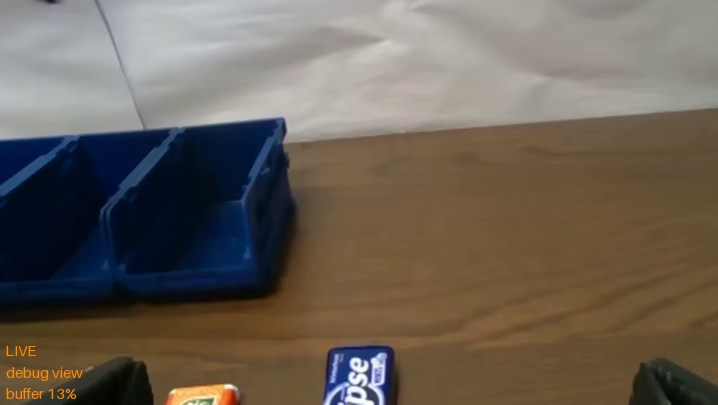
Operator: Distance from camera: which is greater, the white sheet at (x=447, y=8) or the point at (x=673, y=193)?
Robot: The white sheet at (x=447, y=8)
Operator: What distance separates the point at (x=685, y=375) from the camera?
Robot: Approx. 8.2 centimetres
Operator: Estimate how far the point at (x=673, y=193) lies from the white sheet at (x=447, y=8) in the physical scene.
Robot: Approx. 28.9 centimetres
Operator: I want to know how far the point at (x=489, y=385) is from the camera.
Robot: Approx. 29.4 centimetres
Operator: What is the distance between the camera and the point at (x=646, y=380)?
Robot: Approx. 9.3 centimetres
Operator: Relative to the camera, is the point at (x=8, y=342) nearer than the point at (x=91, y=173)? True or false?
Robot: True
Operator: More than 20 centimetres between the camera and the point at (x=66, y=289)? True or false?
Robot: True
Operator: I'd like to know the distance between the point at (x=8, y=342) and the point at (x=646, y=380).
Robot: Approx. 41.8 centimetres
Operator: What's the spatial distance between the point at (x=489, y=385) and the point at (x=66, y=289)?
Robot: Approx. 29.6 centimetres
